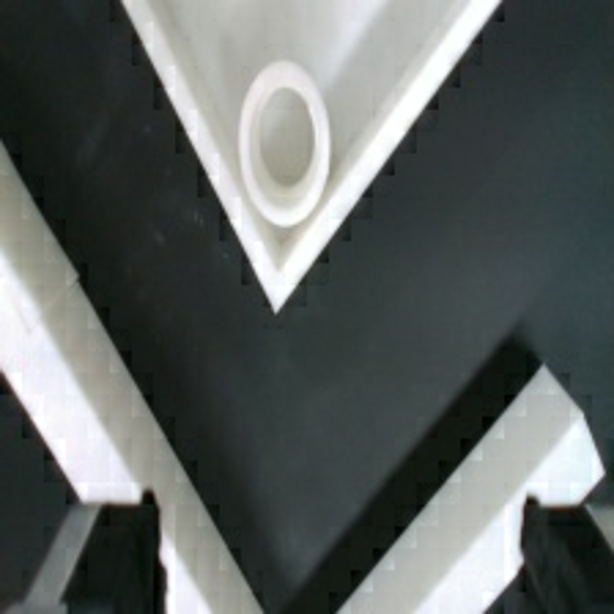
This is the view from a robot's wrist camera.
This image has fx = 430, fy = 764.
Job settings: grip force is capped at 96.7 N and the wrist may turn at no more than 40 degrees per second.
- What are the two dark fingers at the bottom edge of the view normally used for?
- Gripping and holding objects
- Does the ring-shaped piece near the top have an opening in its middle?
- Yes, it does.
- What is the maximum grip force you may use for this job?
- The grip force is capped at 96.7 N.
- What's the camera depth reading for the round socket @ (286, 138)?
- 17.8 centimeters
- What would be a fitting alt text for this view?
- White angular parts and a white ring-shaped piece on a dark surface, seen from above a gripper.
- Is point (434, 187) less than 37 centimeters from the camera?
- yep
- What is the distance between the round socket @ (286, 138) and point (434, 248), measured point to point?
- 7.0 centimeters
